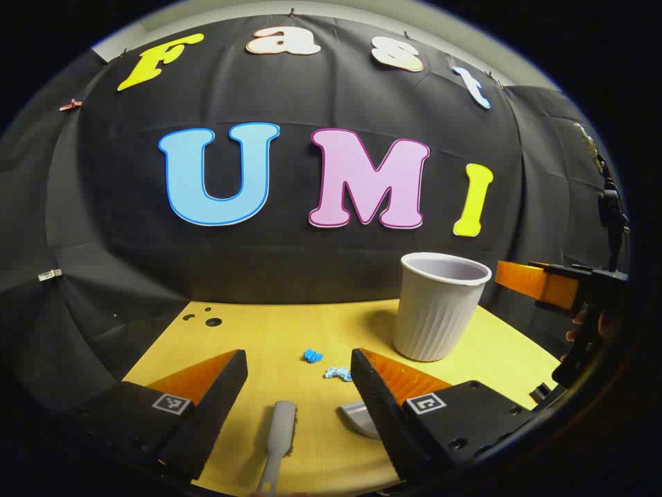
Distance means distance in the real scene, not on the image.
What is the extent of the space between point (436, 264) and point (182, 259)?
0.752m

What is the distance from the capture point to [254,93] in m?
0.425

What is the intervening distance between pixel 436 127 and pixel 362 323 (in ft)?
2.460

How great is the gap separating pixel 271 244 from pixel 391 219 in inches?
14.16

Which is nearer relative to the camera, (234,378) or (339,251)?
(234,378)

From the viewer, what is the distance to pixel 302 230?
1.992 feet

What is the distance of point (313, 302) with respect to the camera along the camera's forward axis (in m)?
0.746

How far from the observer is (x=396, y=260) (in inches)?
27.44

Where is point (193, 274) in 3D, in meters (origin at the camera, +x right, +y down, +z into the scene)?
(-0.430, 0.093, 0.592)

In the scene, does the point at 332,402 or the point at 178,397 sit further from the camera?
the point at 332,402

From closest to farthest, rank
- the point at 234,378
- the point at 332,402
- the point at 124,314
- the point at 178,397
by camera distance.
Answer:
the point at 178,397, the point at 234,378, the point at 332,402, the point at 124,314

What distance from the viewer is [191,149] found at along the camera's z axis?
1.455 ft

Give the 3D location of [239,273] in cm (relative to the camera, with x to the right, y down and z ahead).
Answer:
(-27.5, 8.5, 62.3)

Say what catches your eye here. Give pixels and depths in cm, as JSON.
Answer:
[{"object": "pale wood-grain table", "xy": [285, 331], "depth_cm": 58.6}]

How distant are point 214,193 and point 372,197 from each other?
1.414ft

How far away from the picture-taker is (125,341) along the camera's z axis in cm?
41.0

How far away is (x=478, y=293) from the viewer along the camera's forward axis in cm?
37.2

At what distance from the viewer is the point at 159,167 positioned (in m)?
0.439
